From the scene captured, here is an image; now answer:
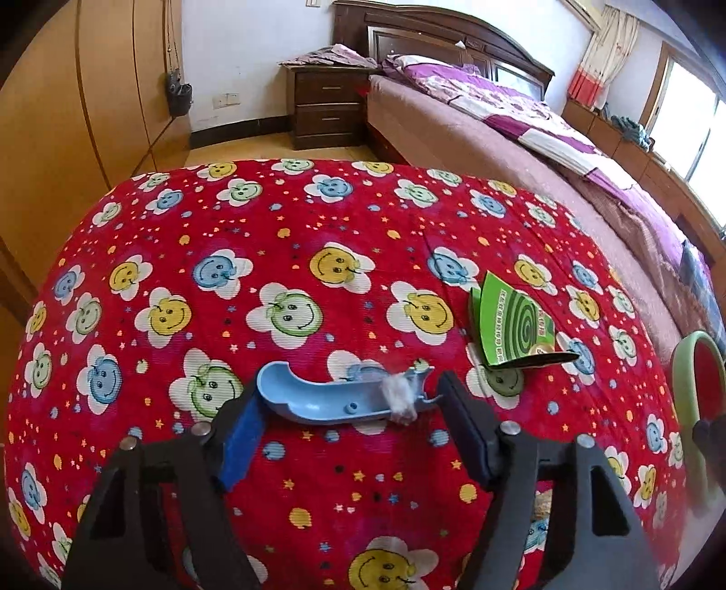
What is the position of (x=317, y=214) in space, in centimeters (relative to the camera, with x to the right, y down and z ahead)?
(-3.0, -6.0, 18.8)

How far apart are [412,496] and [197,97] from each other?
1.959 meters

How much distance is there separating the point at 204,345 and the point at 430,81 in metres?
1.470

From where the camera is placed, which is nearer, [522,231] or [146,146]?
[522,231]

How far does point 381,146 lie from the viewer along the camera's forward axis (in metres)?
1.292

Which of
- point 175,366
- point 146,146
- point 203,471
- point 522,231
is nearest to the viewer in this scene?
point 203,471

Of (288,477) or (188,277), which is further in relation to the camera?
(188,277)

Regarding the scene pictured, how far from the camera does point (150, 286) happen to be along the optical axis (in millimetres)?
138

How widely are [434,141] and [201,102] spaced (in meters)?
1.430

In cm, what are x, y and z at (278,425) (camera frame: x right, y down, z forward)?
(-3.4, 5.3, 10.6)

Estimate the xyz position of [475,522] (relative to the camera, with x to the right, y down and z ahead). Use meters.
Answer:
(0.051, 0.097, 0.085)

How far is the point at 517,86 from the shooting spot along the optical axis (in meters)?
1.553

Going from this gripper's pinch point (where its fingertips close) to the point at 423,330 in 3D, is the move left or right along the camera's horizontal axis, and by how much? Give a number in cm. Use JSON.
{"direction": "right", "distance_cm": 3.4}

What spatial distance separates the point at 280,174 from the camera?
0.215 metres

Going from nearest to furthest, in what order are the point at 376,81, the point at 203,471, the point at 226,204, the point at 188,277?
1. the point at 203,471
2. the point at 188,277
3. the point at 226,204
4. the point at 376,81

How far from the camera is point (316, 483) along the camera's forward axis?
0.307 feet

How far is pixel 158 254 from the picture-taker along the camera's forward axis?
15.3cm

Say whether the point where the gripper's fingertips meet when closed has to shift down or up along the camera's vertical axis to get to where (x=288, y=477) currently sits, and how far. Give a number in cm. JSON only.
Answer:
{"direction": "down", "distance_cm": 3.7}

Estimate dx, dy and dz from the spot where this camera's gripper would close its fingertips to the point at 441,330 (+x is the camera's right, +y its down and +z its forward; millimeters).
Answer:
(44, -19, 15)

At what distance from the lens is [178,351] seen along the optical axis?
0.118m

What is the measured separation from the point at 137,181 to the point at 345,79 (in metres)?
1.406

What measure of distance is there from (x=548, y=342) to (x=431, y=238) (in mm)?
107

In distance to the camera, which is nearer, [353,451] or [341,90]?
[353,451]

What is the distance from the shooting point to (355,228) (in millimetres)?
184

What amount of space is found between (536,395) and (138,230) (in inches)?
11.71

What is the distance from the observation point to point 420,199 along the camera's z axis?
0.706ft

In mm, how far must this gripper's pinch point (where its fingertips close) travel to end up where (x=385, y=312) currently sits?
36
